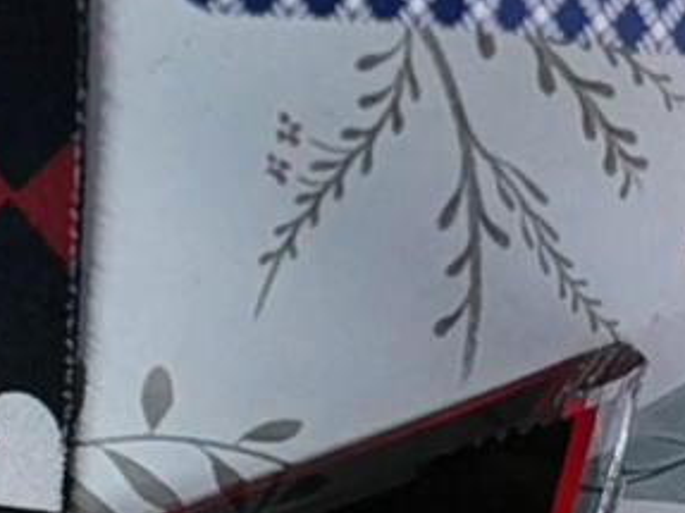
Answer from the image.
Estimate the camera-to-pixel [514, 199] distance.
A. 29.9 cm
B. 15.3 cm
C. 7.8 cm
C.
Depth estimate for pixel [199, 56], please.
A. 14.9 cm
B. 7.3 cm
B.
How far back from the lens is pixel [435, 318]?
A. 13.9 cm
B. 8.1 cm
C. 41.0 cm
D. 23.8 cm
B.
